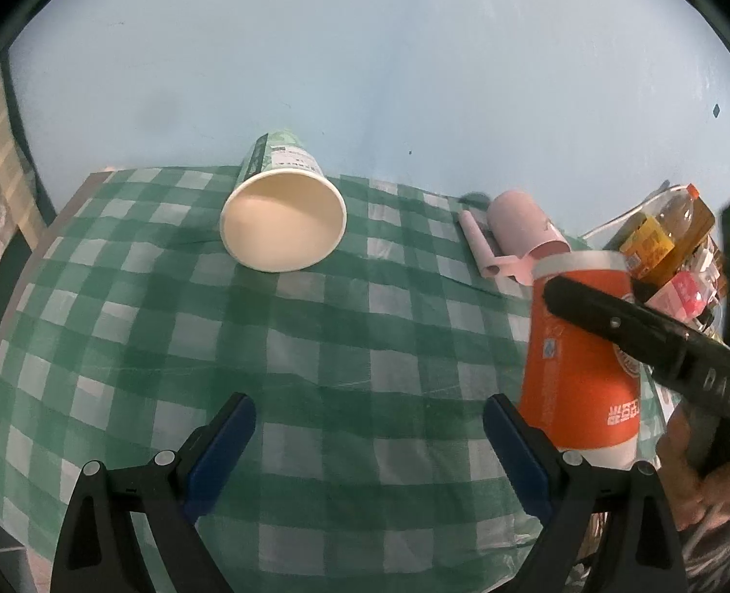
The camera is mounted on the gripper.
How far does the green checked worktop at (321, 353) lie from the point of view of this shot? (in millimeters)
~189 mm
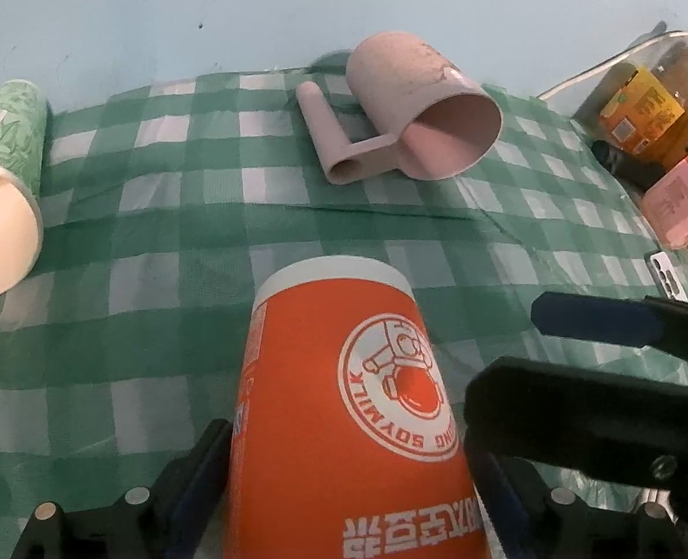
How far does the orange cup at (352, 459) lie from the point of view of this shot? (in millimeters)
~68 mm
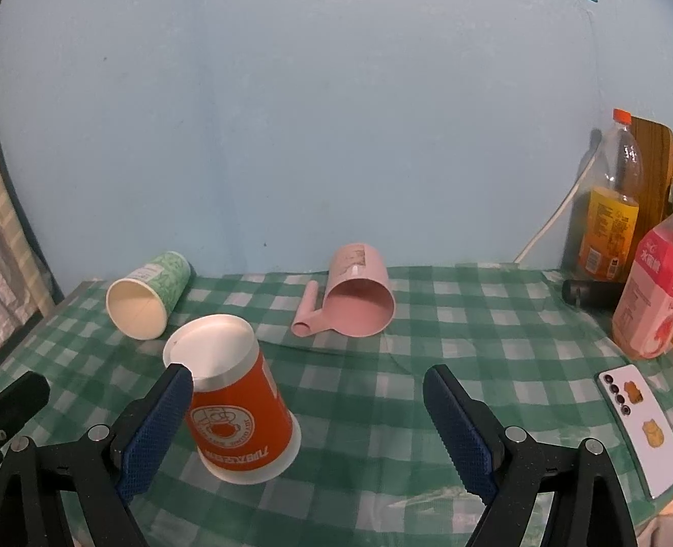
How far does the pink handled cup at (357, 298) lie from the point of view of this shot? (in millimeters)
~363 mm
